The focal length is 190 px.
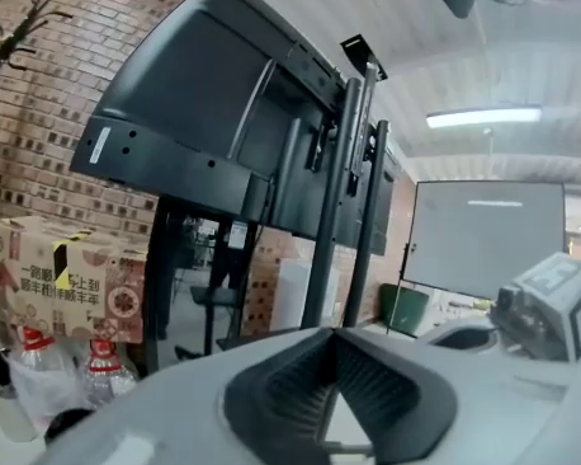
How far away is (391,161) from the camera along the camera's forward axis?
0.765 meters

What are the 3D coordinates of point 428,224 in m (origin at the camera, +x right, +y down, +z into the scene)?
(1.120, -0.075, 1.322)

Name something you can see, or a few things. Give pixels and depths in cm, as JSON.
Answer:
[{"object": "whiteboard", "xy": [487, 236], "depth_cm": 93.9}, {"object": "screen stand", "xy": [336, 192], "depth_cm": 45.6}]

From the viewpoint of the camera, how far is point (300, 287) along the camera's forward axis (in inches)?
41.74

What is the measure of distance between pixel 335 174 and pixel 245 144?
22.7 cm

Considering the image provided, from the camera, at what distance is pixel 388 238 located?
249.1cm

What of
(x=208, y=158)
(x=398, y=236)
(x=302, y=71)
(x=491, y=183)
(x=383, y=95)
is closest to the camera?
(x=208, y=158)

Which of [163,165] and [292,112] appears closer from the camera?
[163,165]

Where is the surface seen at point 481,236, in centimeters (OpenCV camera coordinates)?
(136.6, 2.4, 97.7)

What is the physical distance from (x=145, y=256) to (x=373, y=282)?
95.26 inches

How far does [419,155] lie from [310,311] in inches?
132.09

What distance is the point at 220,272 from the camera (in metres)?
0.702

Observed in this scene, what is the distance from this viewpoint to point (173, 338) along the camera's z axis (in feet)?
1.987

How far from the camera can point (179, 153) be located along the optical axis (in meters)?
0.315

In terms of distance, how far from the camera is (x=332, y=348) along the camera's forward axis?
0.310 ft

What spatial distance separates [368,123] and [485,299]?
1375mm

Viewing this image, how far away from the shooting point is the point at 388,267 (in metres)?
2.565

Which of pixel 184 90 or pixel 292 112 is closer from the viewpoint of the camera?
pixel 184 90
